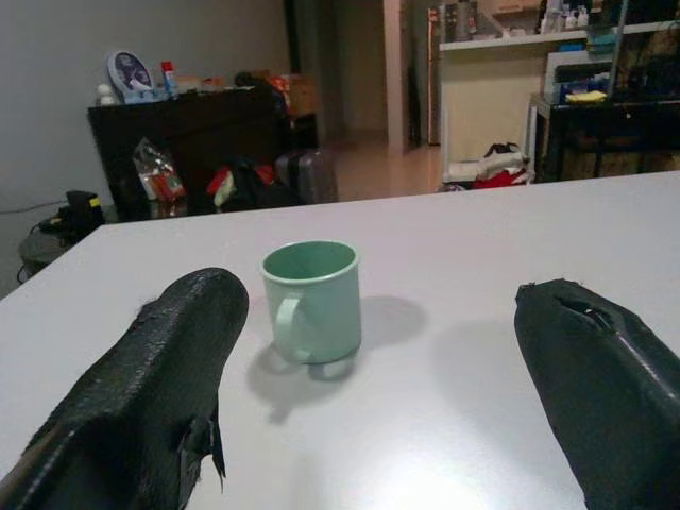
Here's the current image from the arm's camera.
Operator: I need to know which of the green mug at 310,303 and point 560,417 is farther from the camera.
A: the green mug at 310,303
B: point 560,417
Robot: A
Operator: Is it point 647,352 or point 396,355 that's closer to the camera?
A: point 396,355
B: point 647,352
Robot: B
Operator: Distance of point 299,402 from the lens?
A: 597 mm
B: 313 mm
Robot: B
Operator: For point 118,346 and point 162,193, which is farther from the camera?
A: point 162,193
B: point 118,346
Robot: A
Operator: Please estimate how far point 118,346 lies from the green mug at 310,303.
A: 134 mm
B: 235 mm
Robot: B
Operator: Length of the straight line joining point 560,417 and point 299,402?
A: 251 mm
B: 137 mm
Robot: A
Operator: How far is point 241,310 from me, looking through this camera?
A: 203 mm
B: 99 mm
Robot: B
